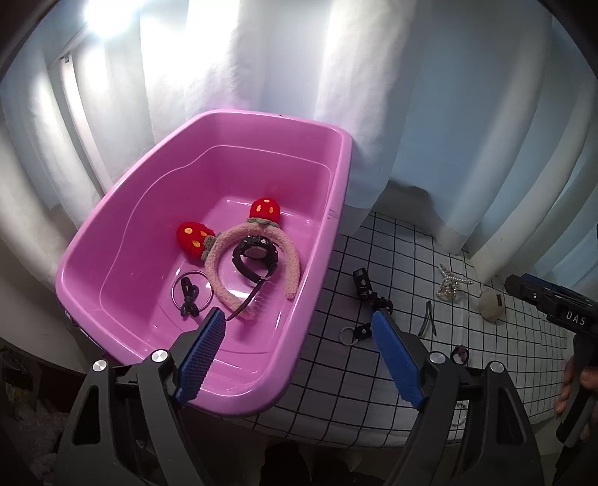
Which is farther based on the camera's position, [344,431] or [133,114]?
[133,114]

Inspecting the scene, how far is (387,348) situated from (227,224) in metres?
0.373

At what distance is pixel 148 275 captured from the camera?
0.924ft

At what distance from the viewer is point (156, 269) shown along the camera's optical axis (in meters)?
0.298

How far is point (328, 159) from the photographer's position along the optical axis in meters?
0.325

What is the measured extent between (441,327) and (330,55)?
46.4 centimetres

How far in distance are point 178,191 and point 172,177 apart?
1.14 inches

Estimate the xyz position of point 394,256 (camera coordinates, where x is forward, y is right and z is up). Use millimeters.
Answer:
(408, 179, -11)

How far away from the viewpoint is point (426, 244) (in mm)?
435

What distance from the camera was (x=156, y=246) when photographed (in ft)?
0.957

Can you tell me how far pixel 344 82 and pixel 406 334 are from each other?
29.4 centimetres

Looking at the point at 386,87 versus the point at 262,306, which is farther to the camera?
the point at 262,306

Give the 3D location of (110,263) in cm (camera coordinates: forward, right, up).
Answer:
(20.5, -22.5, -1.6)

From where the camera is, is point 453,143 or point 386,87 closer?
point 386,87

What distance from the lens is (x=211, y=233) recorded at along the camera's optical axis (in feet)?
1.171

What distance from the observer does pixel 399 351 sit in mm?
80

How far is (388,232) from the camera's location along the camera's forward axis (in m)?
0.441

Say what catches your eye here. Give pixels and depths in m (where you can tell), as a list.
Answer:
- fuzzy pink headband (289,257): 0.351 m
- pink tub (325,239): 0.179 m
- thin metal ring (193,292)
